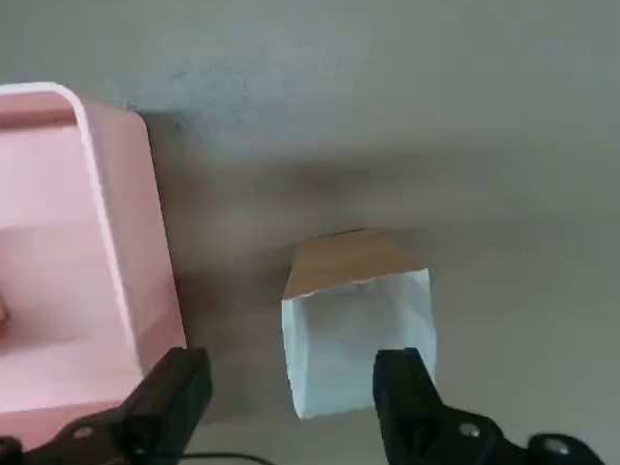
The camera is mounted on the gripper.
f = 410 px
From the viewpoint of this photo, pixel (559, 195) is 30.1 cm away.
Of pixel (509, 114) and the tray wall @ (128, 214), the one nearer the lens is the tray wall @ (128, 214).
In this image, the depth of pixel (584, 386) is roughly 34.7 cm.
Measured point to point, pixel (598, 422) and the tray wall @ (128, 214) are 41.9 cm apart.
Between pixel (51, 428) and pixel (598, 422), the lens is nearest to pixel (51, 428).
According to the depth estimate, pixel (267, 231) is 30.1 cm from the camera.
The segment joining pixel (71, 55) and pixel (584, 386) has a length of 46.9 cm.
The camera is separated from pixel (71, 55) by 26.6 cm.
